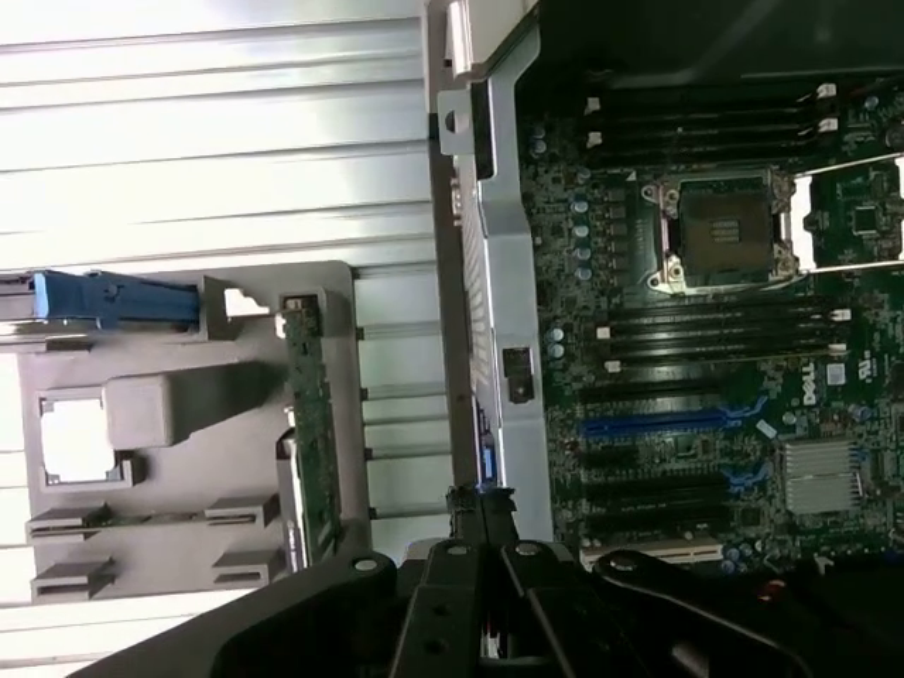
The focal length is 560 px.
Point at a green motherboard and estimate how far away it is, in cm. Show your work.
Position in the image: (716, 229)
Opposite edges: (710, 91), (727, 572)
Apparent size = √((727 − 710)² + (572 − 91)²) = 481 px
True size ≈ 30.1 cm
Distance from the camera = focal length × true size / apparent size = 560 × 30.1 / 481 = 35.0 cm
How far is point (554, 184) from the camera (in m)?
0.34
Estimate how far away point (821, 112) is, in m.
0.33
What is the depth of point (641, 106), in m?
0.34
